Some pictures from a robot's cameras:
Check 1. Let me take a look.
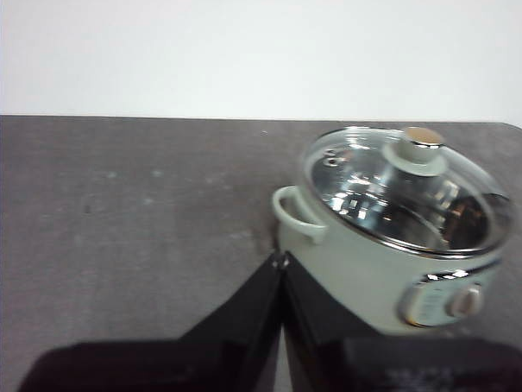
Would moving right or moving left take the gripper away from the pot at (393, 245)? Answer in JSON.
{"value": "left"}
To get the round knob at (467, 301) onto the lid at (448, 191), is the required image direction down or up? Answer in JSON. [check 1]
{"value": "up"}
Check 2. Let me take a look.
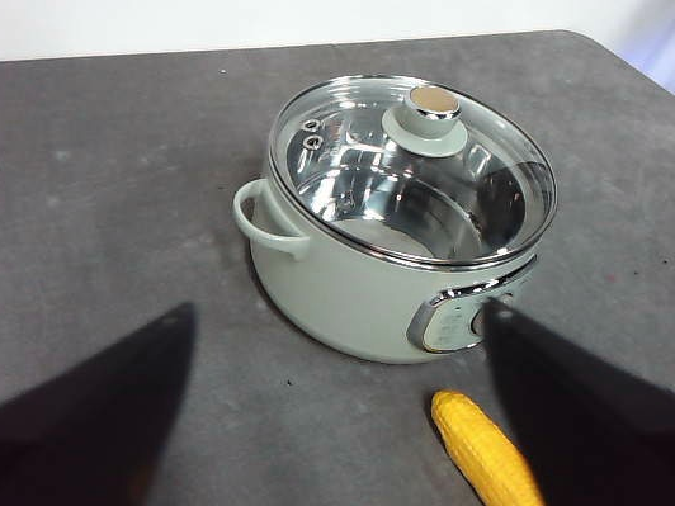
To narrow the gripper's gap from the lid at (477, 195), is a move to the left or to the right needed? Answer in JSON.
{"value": "right"}
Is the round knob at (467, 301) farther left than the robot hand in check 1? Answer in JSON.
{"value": false}
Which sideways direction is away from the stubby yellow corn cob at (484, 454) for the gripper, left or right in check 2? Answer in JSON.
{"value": "left"}
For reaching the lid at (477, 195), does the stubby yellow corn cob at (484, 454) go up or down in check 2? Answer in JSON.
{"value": "up"}
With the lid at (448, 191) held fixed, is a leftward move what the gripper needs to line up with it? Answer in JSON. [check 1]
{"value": false}
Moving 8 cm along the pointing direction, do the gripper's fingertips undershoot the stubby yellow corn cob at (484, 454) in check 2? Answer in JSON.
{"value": true}
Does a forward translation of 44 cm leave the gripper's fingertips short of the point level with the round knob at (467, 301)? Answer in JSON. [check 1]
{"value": false}
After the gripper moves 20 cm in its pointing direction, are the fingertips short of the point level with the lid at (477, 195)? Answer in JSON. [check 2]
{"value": true}
